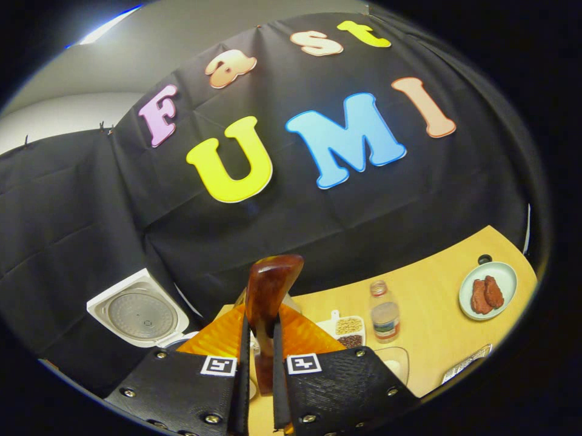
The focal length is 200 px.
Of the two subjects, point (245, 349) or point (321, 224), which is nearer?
point (245, 349)

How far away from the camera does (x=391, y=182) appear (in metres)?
0.59

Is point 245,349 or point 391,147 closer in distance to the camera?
point 245,349

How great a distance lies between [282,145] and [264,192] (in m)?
0.20

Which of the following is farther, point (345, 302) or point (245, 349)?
point (345, 302)

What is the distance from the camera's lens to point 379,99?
503 mm

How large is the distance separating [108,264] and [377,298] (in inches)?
48.16

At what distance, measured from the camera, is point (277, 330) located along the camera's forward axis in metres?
0.10

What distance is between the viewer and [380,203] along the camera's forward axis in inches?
24.51

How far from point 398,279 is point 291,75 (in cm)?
87.0

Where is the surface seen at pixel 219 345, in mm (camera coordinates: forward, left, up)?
(76, 34, -77)

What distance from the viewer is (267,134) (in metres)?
0.61

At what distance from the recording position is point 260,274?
0.09 m

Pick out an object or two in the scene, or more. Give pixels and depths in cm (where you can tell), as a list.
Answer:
- table (433, 315)
- wooden spoon (266, 303): 9.7 cm

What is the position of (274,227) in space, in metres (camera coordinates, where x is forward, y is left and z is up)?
(0.712, 0.059, -0.042)

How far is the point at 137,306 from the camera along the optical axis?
31.7cm

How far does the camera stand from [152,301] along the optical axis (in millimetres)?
347

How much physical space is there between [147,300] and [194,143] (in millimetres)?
662
